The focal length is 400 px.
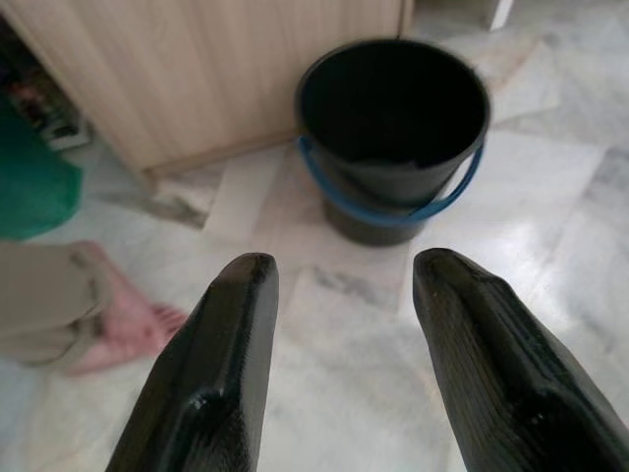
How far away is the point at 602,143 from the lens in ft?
2.880

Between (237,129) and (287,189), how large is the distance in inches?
6.43

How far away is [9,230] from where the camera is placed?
83.9cm

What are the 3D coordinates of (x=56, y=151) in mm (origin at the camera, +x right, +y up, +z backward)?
(-624, 197, -949)

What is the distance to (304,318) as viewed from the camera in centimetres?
74.1

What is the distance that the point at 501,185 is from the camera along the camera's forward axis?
845mm

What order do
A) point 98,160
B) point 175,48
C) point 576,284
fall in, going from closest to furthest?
point 175,48, point 576,284, point 98,160

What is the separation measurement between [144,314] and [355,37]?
59.9cm

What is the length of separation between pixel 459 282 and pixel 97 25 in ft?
2.129

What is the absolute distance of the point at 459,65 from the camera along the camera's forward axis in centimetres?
61.5

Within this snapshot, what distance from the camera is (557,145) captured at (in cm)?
88.1

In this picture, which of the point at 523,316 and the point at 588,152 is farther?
the point at 588,152

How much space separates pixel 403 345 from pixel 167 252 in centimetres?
50.3

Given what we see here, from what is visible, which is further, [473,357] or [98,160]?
[98,160]

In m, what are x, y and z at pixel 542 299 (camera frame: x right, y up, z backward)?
(0.412, -0.119, -0.735)

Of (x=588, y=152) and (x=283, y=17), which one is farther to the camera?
(x=588, y=152)

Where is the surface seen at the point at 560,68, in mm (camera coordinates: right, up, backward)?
(591, 406, -974)

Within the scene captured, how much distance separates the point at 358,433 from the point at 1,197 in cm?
80.1

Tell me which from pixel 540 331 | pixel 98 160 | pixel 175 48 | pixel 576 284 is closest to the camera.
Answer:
pixel 540 331

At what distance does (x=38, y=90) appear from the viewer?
886 mm

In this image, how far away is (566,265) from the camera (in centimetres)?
76.3

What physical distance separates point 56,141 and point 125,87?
42.6 centimetres

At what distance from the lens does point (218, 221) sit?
2.777 ft
